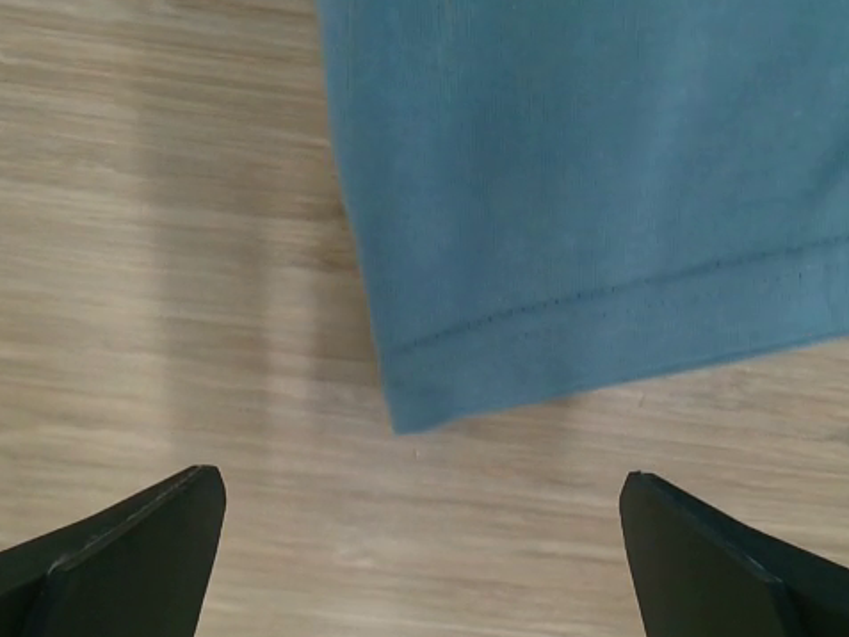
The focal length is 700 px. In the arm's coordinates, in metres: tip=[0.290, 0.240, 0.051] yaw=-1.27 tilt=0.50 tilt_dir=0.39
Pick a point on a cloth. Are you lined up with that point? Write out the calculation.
Cloth: pixel (611, 180)
Where the gripper would land: (425, 425)
Offset right in the image ≈ 0.042 m
Offset up in the image ≈ 0.061 m
Image right, in the arm's axes = (cos(yaw), sin(yaw)) = (cos(-1.27), sin(-1.27)) = (0.296, -0.955)
Image up, in the arm's axes = (-sin(yaw), cos(yaw)) = (0.955, 0.296)
Move = offset right × image right + offset up × image up = 0.042 × (0.296, -0.955) + 0.061 × (0.955, 0.296) = (0.071, -0.022) m
Goal = tip + move = (0.290, 0.240) + (0.071, -0.022) = (0.361, 0.218) m
Distance to move = √(0.071² + (-0.022)²) = 0.074 m
Lined up (within 0.02 m)? 0.074 ≥ 0.02, so no
